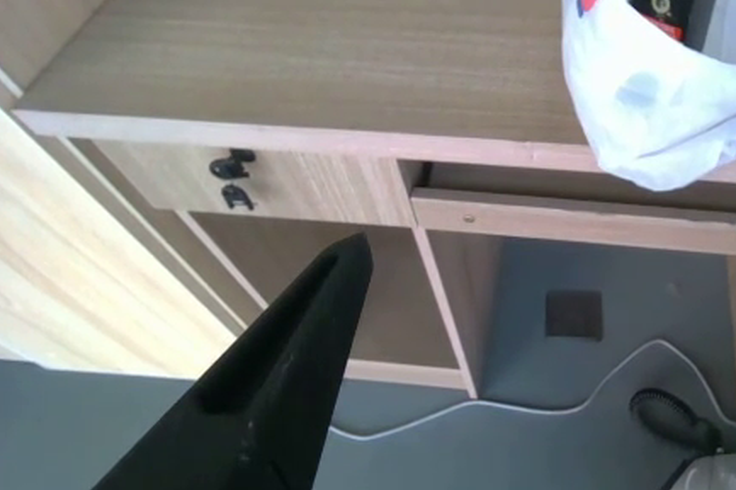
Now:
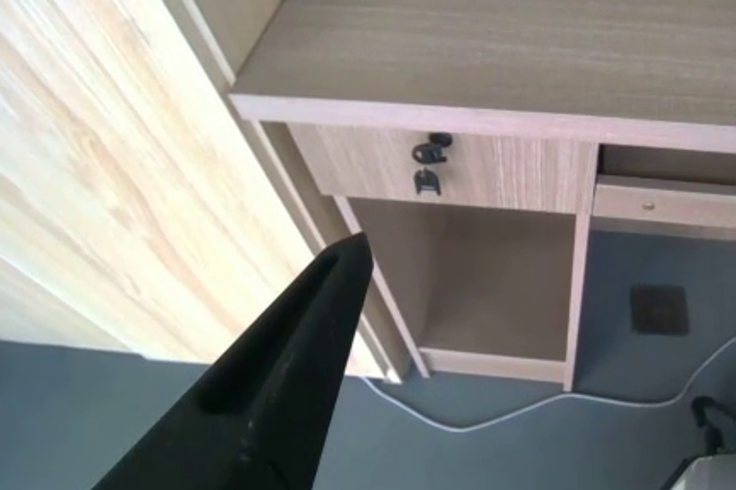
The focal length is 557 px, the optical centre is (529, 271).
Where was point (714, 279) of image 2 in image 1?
[631, 285]
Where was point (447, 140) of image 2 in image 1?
[250, 155]
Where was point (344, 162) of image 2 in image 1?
[160, 176]
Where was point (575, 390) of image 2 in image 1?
[481, 397]
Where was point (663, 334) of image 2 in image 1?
[577, 339]
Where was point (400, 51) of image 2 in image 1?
[198, 67]
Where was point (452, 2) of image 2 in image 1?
[266, 15]
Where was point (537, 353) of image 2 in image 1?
[429, 360]
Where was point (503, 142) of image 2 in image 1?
[303, 156]
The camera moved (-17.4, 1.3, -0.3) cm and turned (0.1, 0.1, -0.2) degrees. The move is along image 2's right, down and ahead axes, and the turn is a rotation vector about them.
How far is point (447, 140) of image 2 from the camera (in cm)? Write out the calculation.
Same point in image 1: (250, 155)
Lens distortion: small
Without the rotation = (250, 155) rotated by (-0.1, -0.1, 0.2) degrees = (249, 155)
Parallax in x = 249 - 447 = -198 px
Pixels from centre = 249 - 529 = -280 px
Depth = (focal length × move right - pixels from centre × move ahead) / parallax = (557 × (-17.4) - (-280) × (-0.3)) / (-198) = (-9691.8 - 84) / (-198) = -9775.8 / (-198) = 49.4 cm
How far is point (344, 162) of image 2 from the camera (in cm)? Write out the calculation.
Same point in image 1: (160, 176)
Lens distortion: small
Without the rotation = (160, 176) rotated by (-0.1, -0.1, 0.2) degrees = (159, 176)
Parallax in x = 159 - 344 = -185 px
Pixels from centre = 159 - 529 = -370 px
Depth = (focal length × move right - pixels from centre × move ahead) / parallax = (557 × (-17.4) - (-370) × (-0.3)) / (-185) = (-9691.8 - 111) / (-185) = -9802.8 / (-185) = 53.0 cm
